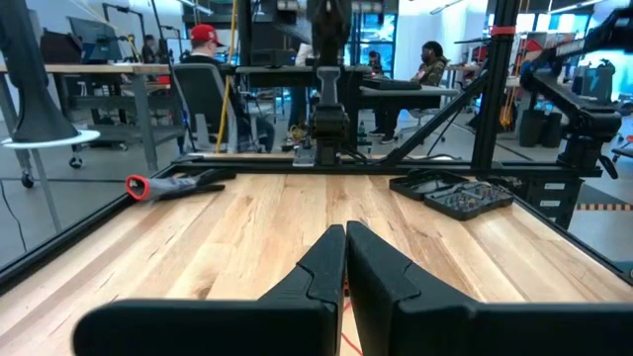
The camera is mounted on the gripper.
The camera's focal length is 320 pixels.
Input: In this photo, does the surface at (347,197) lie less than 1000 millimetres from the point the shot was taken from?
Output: yes
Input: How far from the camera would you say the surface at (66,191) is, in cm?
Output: ~276.1 centimetres
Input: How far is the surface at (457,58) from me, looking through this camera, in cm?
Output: ~467.9 centimetres
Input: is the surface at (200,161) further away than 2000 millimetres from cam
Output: no
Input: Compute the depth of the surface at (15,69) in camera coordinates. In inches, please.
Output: ~59.5 inches
